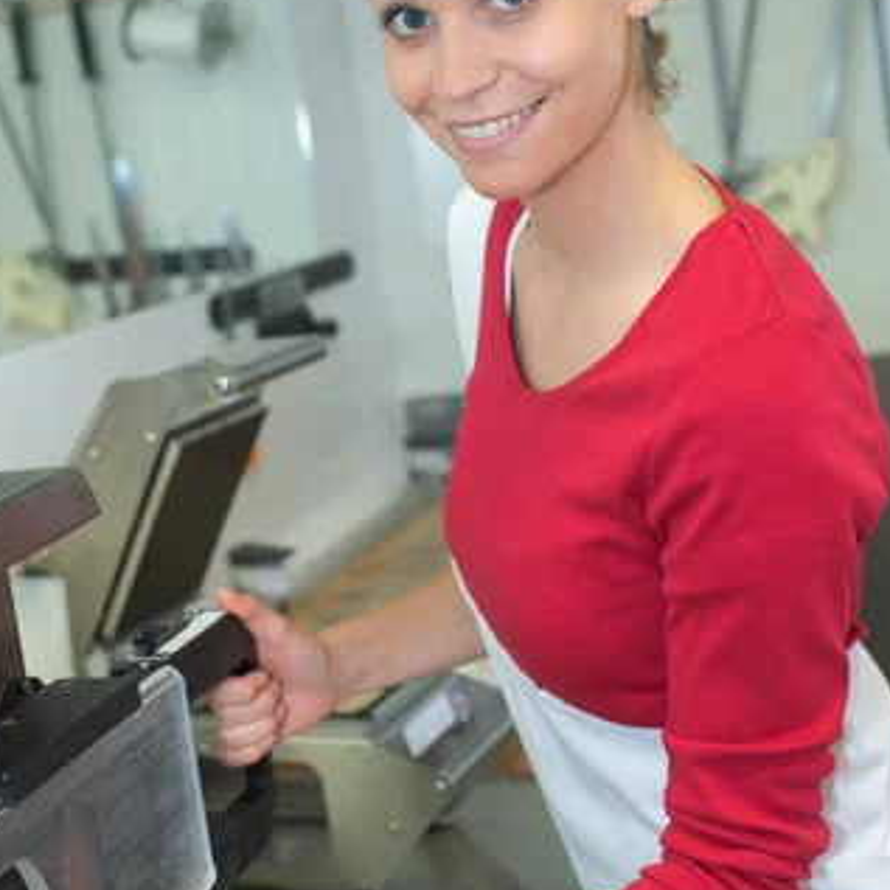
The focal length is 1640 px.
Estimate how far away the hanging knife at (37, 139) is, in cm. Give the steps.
Edge pixels: (19, 0), (53, 247)
Physical size across the view ≈ 29.2 cm
Size in the image = √((53 - 19)² + (247 - 0)²) = 249 px
Depth = focal length · physical size / size in the image = 1640 · 29.2 / 249 = 192.3 cm
